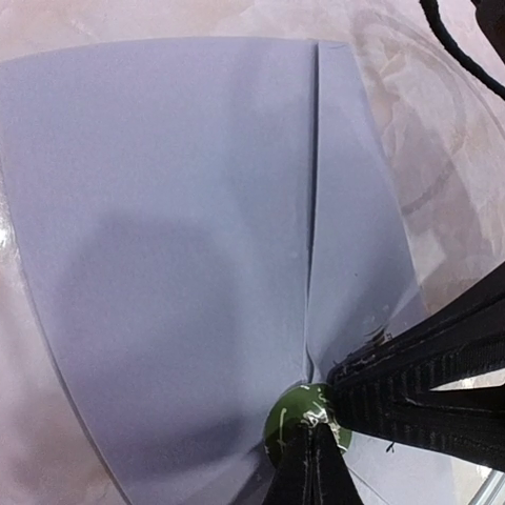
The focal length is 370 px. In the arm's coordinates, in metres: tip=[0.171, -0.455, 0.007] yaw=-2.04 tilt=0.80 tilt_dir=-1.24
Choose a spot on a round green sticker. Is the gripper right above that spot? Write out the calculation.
Round green sticker: at (291, 417)
Spot straight below the gripper: (302, 433)
Error right in the picture ≈ -0.005 m
Error up in the picture ≈ 0.006 m
Picture right, in the arm's axes = (cos(yaw), sin(yaw)) = (cos(-2.04), sin(-2.04)) = (-0.452, -0.892)
Picture up, in the arm's axes = (-sin(yaw), cos(yaw)) = (0.892, -0.452)
Move = error right · picture right + error up · picture up = -0.005 · (-0.452, -0.892) + 0.006 · (0.892, -0.452) = (0.008, 0.002) m
Goal = tip + move = (0.171, -0.455) + (0.008, 0.002) = (0.179, -0.453) m
Length of the move = √(0.008² + 0.002²) = 0.008 m
Lined up (within 0.02 m)? 0.008 < 0.02, so yes
